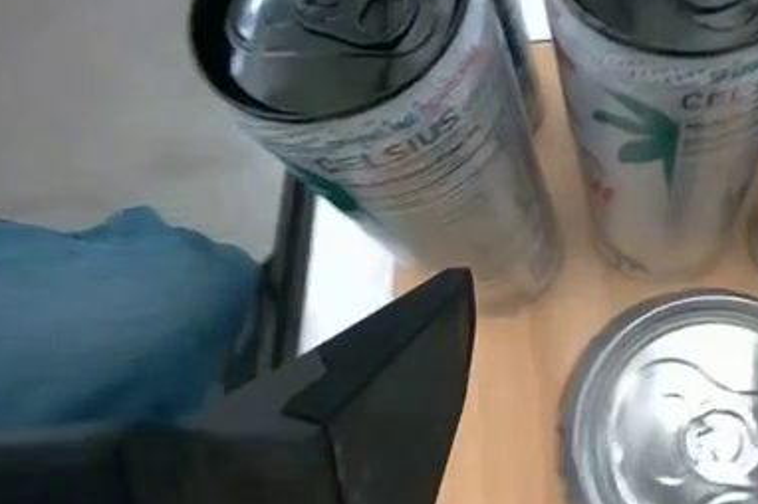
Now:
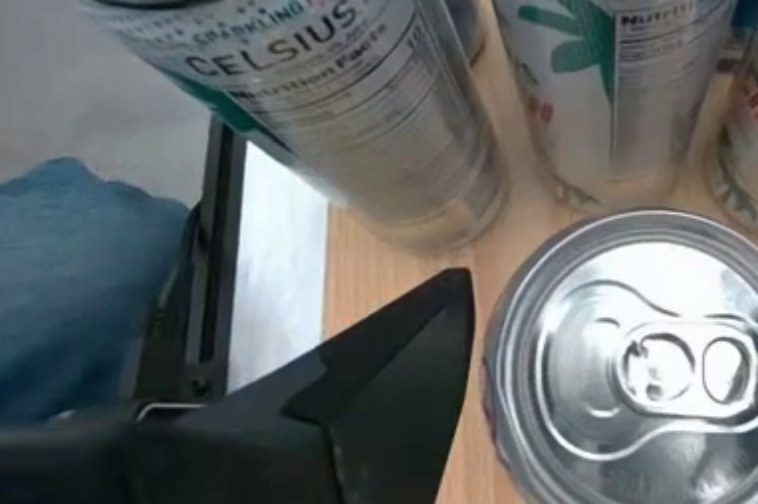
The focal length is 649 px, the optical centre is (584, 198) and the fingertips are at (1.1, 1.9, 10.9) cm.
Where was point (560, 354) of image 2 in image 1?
[631, 425]
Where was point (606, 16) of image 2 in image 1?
[671, 123]
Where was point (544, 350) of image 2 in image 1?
[617, 421]
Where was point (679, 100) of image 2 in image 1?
[729, 185]
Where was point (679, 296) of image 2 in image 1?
[741, 375]
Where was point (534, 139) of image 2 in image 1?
[592, 213]
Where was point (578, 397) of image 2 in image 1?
[648, 466]
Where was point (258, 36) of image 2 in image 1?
[379, 142]
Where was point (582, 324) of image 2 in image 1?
[651, 398]
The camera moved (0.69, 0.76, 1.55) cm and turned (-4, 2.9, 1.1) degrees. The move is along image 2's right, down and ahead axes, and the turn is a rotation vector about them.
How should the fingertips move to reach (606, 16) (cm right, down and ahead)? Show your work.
Same point in image 1: (671, 123)
Lens distortion: small
Without the rotation = (671, 123) rotated by (4, -2.9, -1.1) degrees = (637, 76)
Disparity in y = 76 − 16 = 60 px
Pixels from centre = 76 − 198 = -122 px
Depth = (focal length × move down − pixels from centre × move ahead) / disparity = (649 × 0.76 − (-122) × 1.55) / 60 = (493.24 − (-189.1)) / 60 = 682.34 / 60 = 11.4 cm
Right of the camera = (x − centre x) × depth / focal length = (606 − 584) × 11.4 / 649 = 0.4 cm
Down from the camera = (y − centre y) × depth / focal length = (16 − 198) × 11.4 / 649 = -3.2 cm
Offset = (right, down, depth) − fingertips = (0.4, -3.2, 11.4) − (1.1, 1.9, 10.9) = (-0.7, -5.1, 0.5) cm
Is that point where the fingertips would close? no
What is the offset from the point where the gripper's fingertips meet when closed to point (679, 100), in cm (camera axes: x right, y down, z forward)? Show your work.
Same point in image 1: (729, 185)
Lens distortion: small
Without the rotation = (729, 185) rotated by (4, -2.9, -1.1) degrees = (695, 137)
Disparity in y = 137 − 100 = 37 px
Pixels from centre = 137 − 198 = -61 px
Depth = (focal length × move down − pixels from centre × move ahead) / disparity = (649 × 0.76 − (-61) × 1.55) / 37 = (493.24 − (-94.55)) / 37 = 587.79 / 37 = 15.9 cm
Right of the camera = (x − centre x) × depth / focal length = (679 − 584) × 15.9 / 649 = 2.3 cm
Down from the camera = (y − centre y) × depth / focal length = (100 − 198) × 15.9 / 649 = -2.4 cm
Offset = (right, down, depth) − fingertips = (2.3, -2.4, 15.9) − (1.1, 1.9, 10.9) = (1.2, -4.3, 5.0) cm
Is that point where the fingertips would close? no
